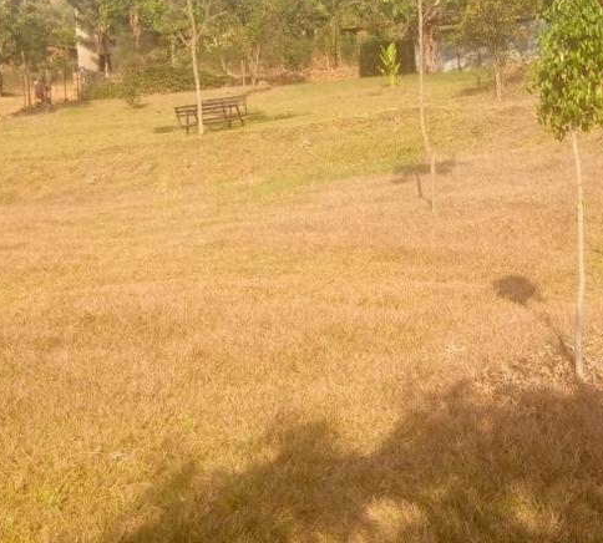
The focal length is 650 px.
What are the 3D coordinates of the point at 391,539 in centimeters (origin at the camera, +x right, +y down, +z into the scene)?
(60, 176, 462)

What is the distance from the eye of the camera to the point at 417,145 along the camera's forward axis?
85.3ft

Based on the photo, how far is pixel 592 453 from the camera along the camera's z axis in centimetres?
555

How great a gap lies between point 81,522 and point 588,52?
6987 mm

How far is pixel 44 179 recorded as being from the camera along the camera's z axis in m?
26.6

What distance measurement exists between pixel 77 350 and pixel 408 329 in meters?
4.28

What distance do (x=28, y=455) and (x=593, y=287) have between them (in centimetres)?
882

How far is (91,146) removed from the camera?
99.2ft

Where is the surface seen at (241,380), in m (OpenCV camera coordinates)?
(-0.68, 1.18, 7.43)

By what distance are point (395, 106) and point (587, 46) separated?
2469 centimetres

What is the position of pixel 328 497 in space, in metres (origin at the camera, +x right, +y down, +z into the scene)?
(0.19, 1.67, 5.13)

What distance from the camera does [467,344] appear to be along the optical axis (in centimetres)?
821

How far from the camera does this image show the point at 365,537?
466 cm

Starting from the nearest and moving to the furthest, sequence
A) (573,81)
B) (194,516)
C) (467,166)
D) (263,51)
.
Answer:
(194,516) → (573,81) → (467,166) → (263,51)

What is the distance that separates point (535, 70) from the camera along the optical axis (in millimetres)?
8177

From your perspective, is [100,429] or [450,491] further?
[100,429]

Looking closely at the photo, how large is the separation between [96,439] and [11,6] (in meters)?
47.1

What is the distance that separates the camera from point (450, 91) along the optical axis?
3653 centimetres

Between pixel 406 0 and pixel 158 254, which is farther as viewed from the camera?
pixel 406 0

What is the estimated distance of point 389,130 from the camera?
27.6m

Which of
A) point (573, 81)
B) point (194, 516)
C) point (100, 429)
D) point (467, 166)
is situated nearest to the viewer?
point (194, 516)

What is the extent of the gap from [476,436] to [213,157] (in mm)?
23267

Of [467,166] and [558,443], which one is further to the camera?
[467,166]
